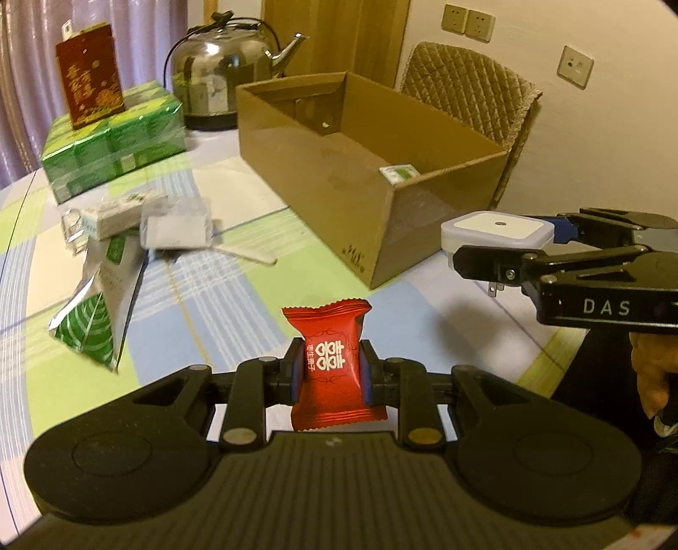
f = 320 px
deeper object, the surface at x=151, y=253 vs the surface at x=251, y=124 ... The surface at x=251, y=124
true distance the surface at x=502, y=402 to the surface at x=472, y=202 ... 12.5 inches
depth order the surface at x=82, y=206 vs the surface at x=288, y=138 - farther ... The surface at x=82, y=206
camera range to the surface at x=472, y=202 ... 13.6 inches
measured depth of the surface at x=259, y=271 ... 13.2 inches
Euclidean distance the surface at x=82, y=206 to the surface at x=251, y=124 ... 12.0 inches
